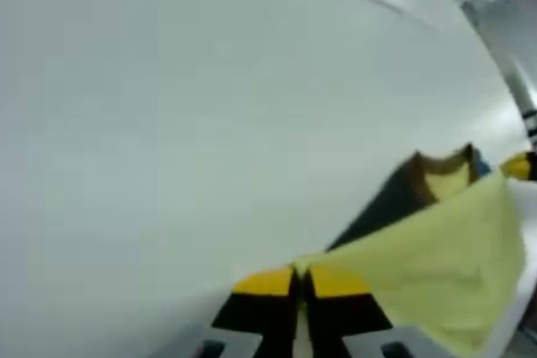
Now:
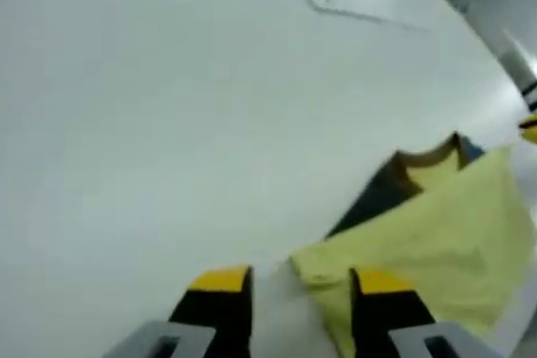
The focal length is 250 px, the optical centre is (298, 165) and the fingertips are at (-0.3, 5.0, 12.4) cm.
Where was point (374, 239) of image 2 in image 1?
[383, 250]
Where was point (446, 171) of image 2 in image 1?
[458, 183]
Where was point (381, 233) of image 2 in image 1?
[389, 244]
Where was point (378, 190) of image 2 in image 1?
[394, 193]
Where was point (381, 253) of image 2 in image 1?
[388, 266]
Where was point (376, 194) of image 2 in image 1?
[391, 198]
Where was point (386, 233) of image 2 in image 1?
[393, 245]
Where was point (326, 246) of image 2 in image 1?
[334, 255]
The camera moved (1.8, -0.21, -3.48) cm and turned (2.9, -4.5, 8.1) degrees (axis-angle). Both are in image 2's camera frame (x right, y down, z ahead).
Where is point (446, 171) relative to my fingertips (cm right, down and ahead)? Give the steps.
Same point in image 1: (458, 183)
Lens distortion: too large to triangulate
Depth ≈ 23.8 cm
Right of the camera ≈ 16.1 cm
Down from the camera ≈ 0.7 cm
Offset = (right, down, depth) − fingertips = (16.1, 0.7, 23.8) − (-0.3, 5.0, 12.4) = (16.4, -4.3, 11.4) cm
Would closing now pinch that exact spot? no
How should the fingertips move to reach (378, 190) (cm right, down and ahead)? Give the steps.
Same point in image 1: (394, 193)
Lens distortion: small
With the camera's turn undone = (394, 193) rotated by (-2.9, 4.5, -8.1) degrees = (422, 191)
Parallax in x = 422 − 378 = 44 px
Pixels from centre = 422 − 298 = 124 px
Depth = (focal length × move right − pixels from centre × move ahead) / parallax = (250 × 1.8 − 124 × (-3.48)) / 44 = (450 − (-431.52)) / 44 = 881.52 / 44 = 20.0 cm
Right of the camera ≈ 6.7 cm
Down from the camera ≈ 2.1 cm
Offset = (right, down, depth) − fingertips = (6.7, 2.1, 20.0) − (-0.3, 5.0, 12.4) = (7.0, -2.9, 7.6) cm
Would closing now pinch that exact spot? no
